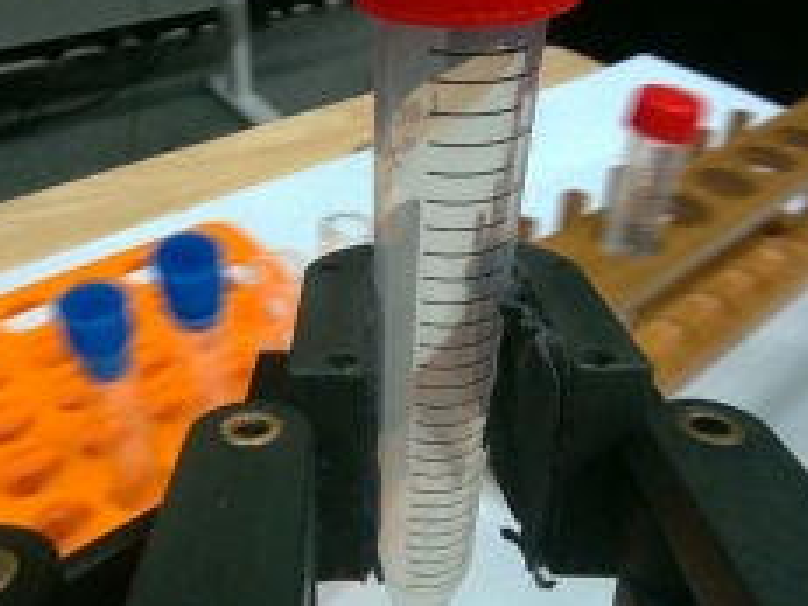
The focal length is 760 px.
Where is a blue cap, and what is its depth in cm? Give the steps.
Pixel: (92, 306)
Endpoints: (87, 284), (106, 380)
Apparent size = √((106 - 87)² + (380 - 284)²) = 98 px
True size ≈ 2.3 cm
Distance from the camera = focal length · true size / apparent size = 760 · 2.3 / 98 = 17.8 cm
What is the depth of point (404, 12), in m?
0.064
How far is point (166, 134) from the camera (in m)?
1.799
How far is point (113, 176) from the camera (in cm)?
47.0
